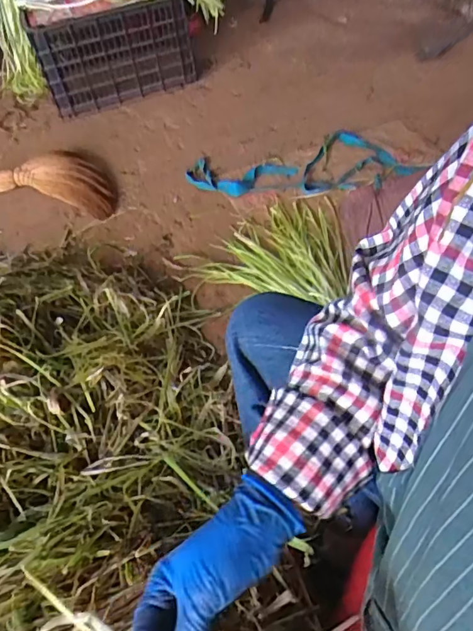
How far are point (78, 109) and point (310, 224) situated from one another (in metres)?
0.865

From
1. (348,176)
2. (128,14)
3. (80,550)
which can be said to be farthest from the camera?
(128,14)

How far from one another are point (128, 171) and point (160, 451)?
88.9cm

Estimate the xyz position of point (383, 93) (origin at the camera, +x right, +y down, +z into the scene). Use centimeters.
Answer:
(44.7, -67.4, 148.8)

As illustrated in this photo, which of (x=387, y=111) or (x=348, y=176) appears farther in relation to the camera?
(x=387, y=111)

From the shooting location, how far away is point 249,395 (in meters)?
0.538

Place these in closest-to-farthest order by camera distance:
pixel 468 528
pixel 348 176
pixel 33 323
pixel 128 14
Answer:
pixel 468 528, pixel 33 323, pixel 348 176, pixel 128 14

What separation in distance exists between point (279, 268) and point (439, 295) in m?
0.783

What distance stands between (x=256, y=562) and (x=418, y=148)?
4.056ft

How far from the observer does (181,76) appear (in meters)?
1.579

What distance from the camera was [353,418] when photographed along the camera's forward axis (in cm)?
38.6

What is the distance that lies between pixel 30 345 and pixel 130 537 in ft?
1.464

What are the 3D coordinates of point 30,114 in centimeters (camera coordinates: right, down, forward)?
(-67.1, -65.5, 159.4)

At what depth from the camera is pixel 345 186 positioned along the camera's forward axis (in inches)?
48.43

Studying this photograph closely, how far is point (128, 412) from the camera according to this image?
2.767ft

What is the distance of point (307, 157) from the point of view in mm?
1324

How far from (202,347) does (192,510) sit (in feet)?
1.281

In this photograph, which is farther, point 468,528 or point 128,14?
point 128,14

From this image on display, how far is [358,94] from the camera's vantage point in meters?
1.521

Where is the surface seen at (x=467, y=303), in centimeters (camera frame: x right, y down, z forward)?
(13.2, -0.7, 27.8)

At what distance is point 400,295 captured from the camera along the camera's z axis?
1.102 ft

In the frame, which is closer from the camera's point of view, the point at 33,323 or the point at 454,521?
the point at 454,521

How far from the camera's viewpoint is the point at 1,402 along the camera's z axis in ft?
2.512
